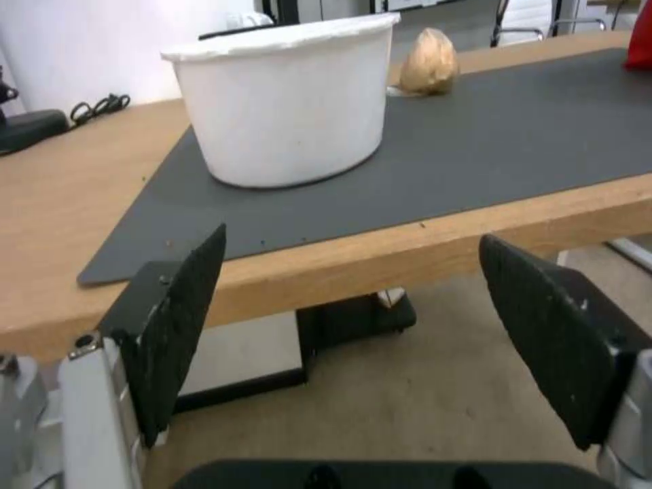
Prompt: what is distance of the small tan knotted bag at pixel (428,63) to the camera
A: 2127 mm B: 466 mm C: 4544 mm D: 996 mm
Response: B

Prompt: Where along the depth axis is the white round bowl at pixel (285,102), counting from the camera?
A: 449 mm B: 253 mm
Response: B

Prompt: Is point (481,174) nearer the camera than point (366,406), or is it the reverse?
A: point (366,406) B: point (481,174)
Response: B

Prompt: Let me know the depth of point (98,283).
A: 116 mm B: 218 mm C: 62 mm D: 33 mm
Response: B

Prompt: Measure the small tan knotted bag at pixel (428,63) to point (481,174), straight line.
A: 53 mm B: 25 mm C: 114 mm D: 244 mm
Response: D

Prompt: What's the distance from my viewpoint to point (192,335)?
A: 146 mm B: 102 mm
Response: B

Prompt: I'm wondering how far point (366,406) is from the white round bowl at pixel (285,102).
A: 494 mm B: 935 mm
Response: B

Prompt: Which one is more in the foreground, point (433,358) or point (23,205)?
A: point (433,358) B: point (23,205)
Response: B

